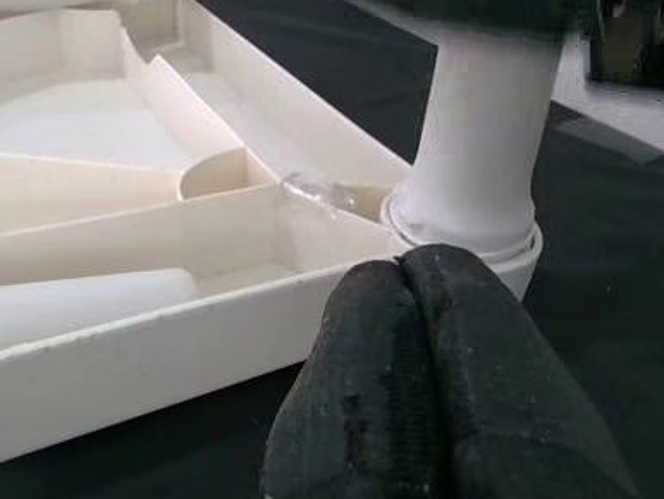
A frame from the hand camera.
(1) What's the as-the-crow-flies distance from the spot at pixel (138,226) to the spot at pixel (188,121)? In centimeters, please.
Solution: Close to 10.2 cm.
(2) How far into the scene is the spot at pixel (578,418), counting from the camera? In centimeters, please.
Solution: It's roughly 6.3 cm from the lens.
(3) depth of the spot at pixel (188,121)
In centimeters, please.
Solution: About 32.4 cm from the camera.
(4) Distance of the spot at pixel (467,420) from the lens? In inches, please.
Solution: It's 2.5 in away.
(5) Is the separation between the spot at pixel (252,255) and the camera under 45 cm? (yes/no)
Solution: Yes
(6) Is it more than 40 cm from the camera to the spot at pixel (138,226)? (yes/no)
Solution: No
